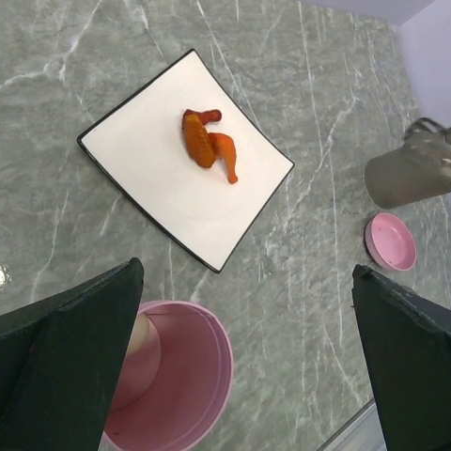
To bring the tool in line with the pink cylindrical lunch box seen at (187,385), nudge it left.
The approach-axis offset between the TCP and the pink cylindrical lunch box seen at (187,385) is 0.7 inches.
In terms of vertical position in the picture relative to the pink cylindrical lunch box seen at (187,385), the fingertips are further up.
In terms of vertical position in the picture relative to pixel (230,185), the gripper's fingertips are further down.
